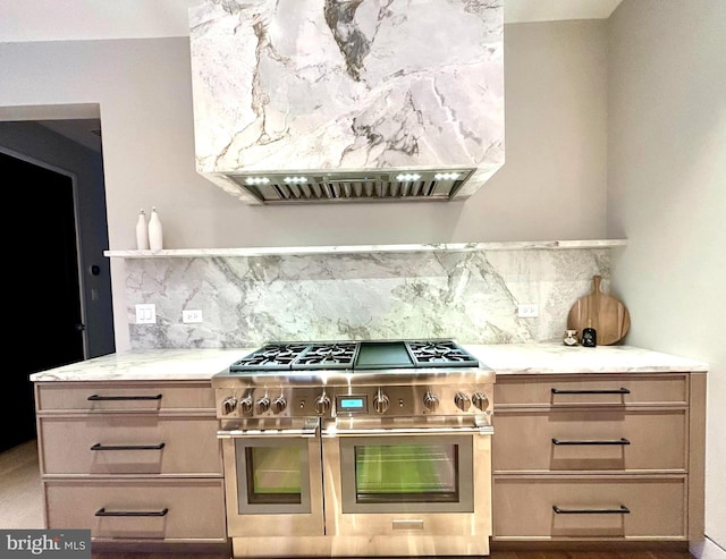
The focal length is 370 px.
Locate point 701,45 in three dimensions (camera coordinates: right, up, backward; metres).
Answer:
(1.48, 1.02, -1.62)

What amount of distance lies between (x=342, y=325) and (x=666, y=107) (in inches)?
80.3

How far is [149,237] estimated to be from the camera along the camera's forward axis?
223 cm

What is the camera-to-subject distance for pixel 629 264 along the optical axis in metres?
2.11

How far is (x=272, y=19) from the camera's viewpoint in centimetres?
163

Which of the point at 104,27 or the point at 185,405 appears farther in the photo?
the point at 104,27

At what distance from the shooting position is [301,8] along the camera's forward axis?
64.0 inches

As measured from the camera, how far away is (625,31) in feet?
6.82

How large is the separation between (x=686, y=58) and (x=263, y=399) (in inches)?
97.8

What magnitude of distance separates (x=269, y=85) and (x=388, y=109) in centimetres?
54

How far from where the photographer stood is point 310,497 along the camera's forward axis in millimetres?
1714

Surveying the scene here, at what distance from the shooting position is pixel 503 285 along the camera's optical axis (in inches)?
90.1

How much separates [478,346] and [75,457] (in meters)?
2.18

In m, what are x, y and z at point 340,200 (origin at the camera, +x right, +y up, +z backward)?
(-0.14, 0.49, -2.29)

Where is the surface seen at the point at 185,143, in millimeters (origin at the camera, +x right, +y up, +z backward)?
(-1111, 852, -2316)

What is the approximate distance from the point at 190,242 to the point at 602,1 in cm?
280

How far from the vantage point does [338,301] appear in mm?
2316

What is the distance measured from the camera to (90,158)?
3.94 meters

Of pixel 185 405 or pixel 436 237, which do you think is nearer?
pixel 185 405

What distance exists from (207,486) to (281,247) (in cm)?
131

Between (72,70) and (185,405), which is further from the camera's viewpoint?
(72,70)
